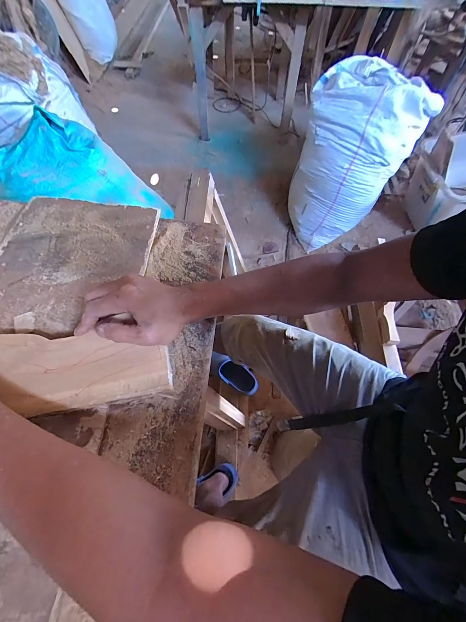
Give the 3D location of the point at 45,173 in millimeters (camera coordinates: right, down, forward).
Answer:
(-694, -507, 1013)

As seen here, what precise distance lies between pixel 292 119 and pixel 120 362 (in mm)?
2086

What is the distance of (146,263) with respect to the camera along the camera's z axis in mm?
456

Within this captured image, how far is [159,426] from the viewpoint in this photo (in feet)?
1.11

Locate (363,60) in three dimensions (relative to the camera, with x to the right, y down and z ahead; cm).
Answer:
(50.3, -96.6, 105.8)

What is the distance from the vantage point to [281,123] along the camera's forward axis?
188.8 cm

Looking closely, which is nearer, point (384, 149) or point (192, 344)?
point (192, 344)

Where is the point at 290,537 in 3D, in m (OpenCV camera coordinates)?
(0.094, 0.370, 0.447)

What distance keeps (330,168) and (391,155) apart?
0.23 m

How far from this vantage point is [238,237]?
1.60m

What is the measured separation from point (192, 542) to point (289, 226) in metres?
1.57

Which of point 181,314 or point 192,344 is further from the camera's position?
point 192,344

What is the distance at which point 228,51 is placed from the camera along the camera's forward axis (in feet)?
6.63

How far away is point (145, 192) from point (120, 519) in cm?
129.5

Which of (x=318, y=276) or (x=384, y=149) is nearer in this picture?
(x=318, y=276)

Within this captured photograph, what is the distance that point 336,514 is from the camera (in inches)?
18.09

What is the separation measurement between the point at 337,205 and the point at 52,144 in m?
1.22

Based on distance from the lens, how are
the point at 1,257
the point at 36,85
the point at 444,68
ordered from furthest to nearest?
the point at 444,68
the point at 36,85
the point at 1,257

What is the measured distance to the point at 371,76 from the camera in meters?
1.04

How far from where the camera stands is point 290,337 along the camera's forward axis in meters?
0.64

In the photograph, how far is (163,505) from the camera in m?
0.21

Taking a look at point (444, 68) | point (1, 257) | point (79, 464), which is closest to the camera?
point (79, 464)

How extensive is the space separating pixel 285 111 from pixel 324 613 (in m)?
2.23
